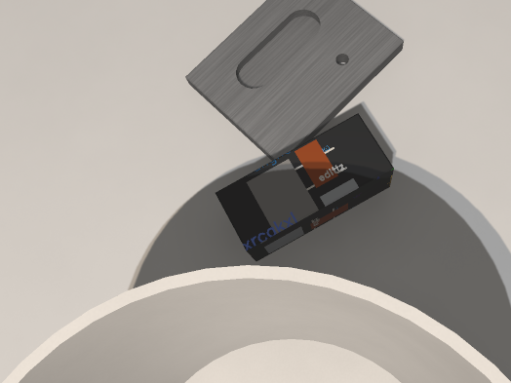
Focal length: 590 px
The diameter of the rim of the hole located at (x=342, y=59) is 0.7 cm.
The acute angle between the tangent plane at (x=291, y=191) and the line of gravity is 90 degrees.
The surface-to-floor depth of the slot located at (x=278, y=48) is 0.6 cm.
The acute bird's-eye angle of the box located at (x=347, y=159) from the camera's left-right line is 28 degrees.
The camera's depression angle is 71 degrees.
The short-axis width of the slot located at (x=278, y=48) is 1.9 cm.
